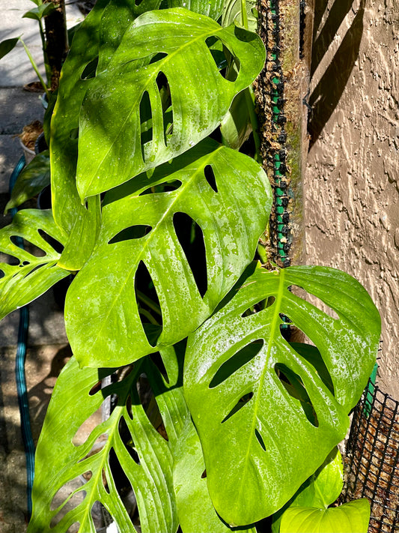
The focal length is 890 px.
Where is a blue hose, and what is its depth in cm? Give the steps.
Pixel: (22, 372)
Edges: (16, 165), (28, 516)
Size in the image = sqrt((28 - 16)**2 + (516 - 165)**2) = 351 px
Actual size ~ 75.6 cm
Depth = focal length * actual size / size in the image = 890 * 75.6 / 351 = 191.7 cm
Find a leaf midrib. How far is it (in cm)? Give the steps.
Pixel: (263, 377)
Edges: (238, 498), (283, 269)
Size in the image = sqrt((283 - 238)**2 + (498 - 269)**2) = 233 px
Actual size ~ 30.7 cm
Depth = focal length * actual size / size in the image = 890 * 30.7 / 233 = 117.3 cm
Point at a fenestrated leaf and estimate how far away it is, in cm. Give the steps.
Pixel: (277, 385)
Edges: (223, 518), (324, 268)
Size in the image = sqrt((324 - 223)**2 + (518 - 268)**2) = 270 px
Actual size ~ 34.5 cm
Depth = focal length * actual size / size in the image = 890 * 34.5 / 270 = 113.7 cm
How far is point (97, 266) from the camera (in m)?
1.128
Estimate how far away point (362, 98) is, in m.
1.481
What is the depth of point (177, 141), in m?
1.090
